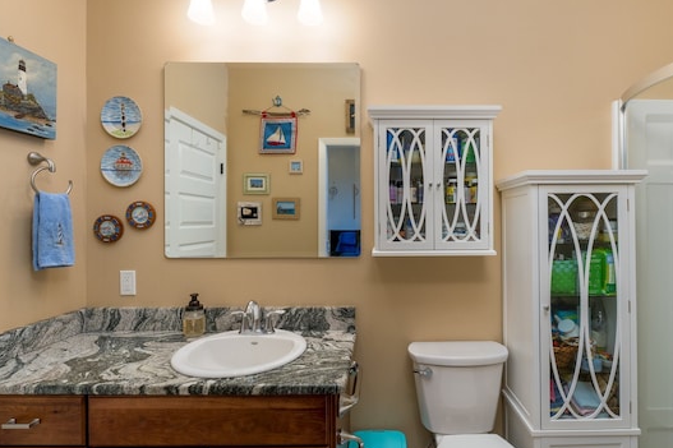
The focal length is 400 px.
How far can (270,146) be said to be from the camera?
69.9 inches

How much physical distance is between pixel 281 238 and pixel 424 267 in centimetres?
65

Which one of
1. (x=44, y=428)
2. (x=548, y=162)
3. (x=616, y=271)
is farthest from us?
(x=548, y=162)

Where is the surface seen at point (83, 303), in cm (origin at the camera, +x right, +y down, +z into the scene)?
(-112, 35, 184)

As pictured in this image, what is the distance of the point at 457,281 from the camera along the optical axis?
5.72 ft

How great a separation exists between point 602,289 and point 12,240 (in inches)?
85.9

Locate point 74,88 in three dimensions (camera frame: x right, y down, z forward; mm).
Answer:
(-1120, -583, 1791)

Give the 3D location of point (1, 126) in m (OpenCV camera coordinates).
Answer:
(-1.13, -0.33, 1.43)

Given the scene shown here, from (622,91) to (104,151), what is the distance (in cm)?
235

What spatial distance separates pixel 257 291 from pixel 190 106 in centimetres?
88

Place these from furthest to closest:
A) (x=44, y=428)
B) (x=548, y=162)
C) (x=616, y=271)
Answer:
(x=548, y=162)
(x=616, y=271)
(x=44, y=428)

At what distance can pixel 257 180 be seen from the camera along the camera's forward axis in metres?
1.77

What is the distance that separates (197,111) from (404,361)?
4.78 feet

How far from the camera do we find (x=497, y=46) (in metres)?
1.75

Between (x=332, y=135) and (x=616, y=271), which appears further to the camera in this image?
(x=332, y=135)

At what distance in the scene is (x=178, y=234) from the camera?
182cm

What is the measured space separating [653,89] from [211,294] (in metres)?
2.04

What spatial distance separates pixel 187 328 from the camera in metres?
1.68

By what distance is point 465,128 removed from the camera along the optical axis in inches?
61.9

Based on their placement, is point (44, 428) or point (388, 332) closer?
point (44, 428)

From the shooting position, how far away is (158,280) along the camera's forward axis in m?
1.83

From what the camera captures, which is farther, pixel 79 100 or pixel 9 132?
pixel 79 100

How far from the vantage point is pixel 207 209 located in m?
1.81
